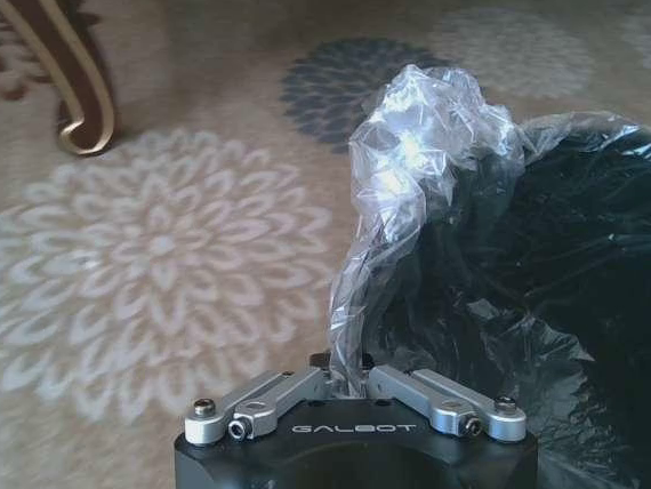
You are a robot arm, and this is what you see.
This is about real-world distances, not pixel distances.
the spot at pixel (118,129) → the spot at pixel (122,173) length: 96mm
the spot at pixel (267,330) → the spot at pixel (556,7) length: 1050mm
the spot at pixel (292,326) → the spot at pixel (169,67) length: 550mm
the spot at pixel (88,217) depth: 596mm
